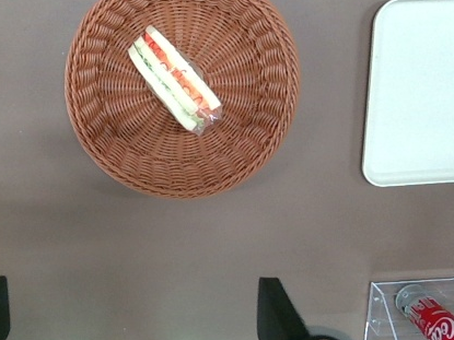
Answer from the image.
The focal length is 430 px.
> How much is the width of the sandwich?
Looks like 5.1 cm.
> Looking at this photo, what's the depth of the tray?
The tray sits about 59.5 cm away.
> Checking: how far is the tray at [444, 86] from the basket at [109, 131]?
roughly 47.5 cm
